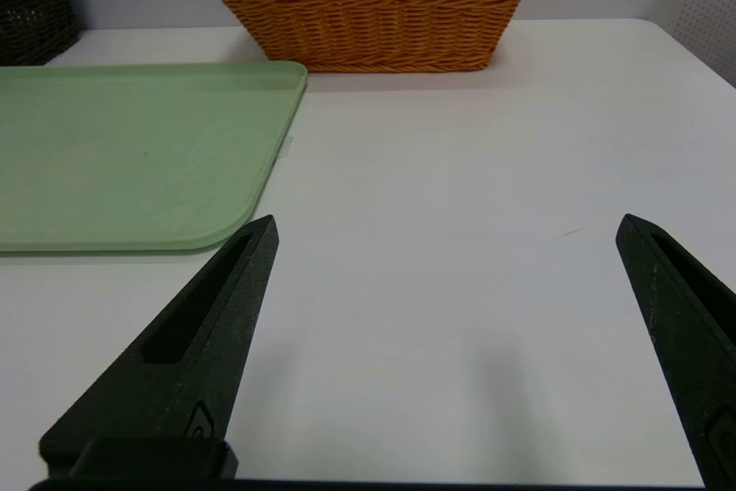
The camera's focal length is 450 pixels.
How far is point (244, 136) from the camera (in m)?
0.358
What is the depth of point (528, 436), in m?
0.175
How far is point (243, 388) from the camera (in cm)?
19.4
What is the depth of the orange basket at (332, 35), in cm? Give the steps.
Physical span ≈ 23.4 cm
Opposite edges: (251, 36), (501, 36)
Apparent span = 501 - 251 = 250 px
Depth = focal length * physical span / apparent span = 450 * 23.4 / 250 = 42.1 cm
